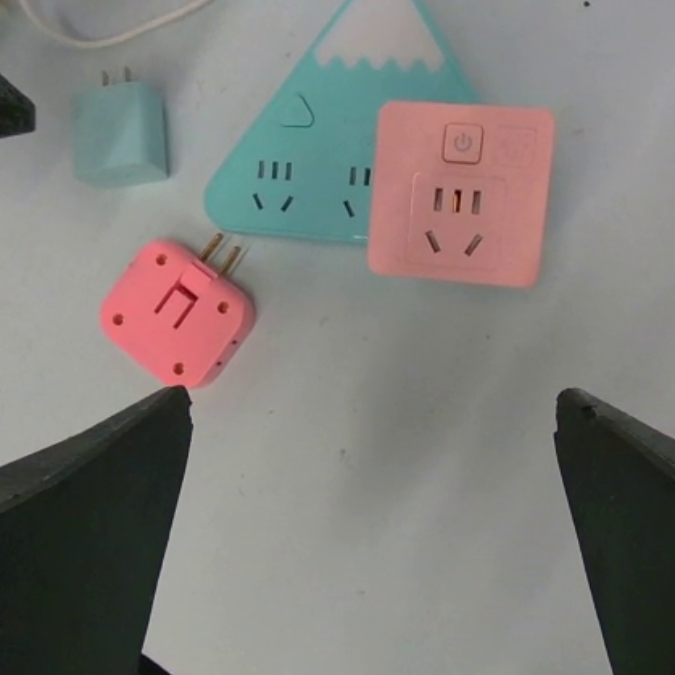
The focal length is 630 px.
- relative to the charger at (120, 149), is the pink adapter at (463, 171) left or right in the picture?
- Right.
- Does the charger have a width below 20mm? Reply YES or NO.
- NO.
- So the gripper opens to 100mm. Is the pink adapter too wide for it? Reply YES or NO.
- NO.
